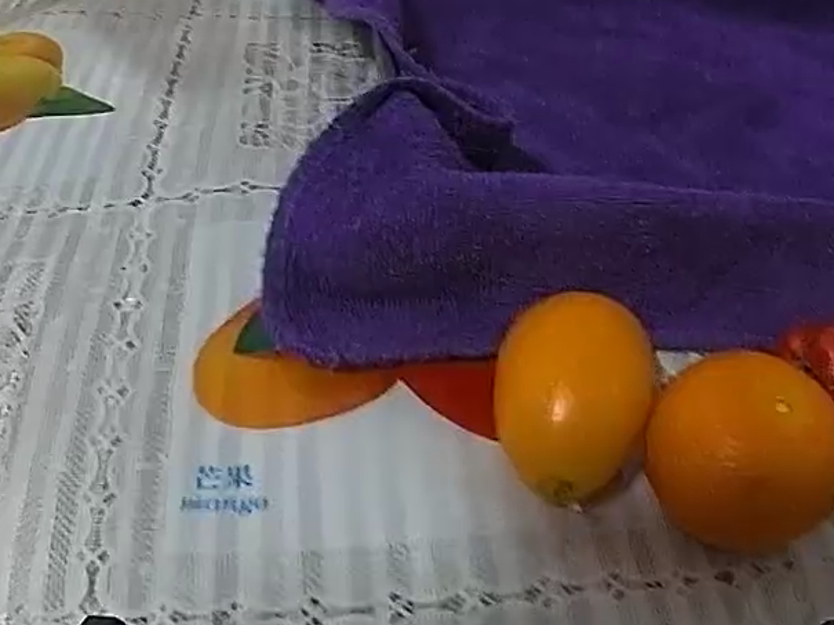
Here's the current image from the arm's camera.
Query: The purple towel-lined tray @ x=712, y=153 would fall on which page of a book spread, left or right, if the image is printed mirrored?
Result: left
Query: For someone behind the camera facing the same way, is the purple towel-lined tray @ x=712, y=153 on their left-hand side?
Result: no
